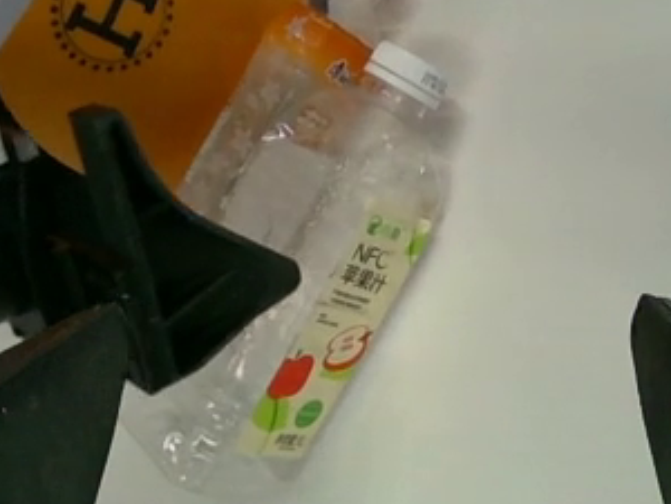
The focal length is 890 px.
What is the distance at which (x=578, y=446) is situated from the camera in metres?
0.37

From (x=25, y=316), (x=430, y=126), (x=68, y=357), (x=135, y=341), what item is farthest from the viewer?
(x=430, y=126)

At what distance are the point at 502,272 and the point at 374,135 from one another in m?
0.10

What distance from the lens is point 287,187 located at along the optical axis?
16.84 inches

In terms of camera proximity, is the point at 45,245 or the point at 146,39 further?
the point at 146,39

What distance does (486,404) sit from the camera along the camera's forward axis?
0.41m

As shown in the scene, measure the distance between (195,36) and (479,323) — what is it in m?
0.21

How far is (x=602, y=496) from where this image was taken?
363 mm

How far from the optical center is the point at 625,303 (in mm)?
374

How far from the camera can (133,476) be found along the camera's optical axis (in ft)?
1.78

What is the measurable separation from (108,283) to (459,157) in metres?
0.21

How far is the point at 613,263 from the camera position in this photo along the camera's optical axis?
15.00 inches

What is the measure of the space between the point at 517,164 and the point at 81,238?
211mm

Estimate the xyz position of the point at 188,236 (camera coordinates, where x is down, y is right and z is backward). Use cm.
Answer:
(-0.6, -5.2, -32.2)

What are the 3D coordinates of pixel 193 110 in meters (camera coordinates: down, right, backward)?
(-0.077, -0.076, -0.485)

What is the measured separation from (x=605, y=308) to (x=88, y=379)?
0.942 feet

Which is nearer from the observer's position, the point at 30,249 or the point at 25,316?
the point at 30,249

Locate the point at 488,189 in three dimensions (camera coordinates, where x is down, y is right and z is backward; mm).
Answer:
(-31, 76, -430)

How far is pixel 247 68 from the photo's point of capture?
18.59 inches

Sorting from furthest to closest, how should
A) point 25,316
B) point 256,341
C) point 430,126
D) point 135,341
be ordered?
point 430,126, point 256,341, point 25,316, point 135,341

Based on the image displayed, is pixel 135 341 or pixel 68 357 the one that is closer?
pixel 68 357

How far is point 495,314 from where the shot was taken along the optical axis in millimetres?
413

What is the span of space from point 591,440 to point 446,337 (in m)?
0.09
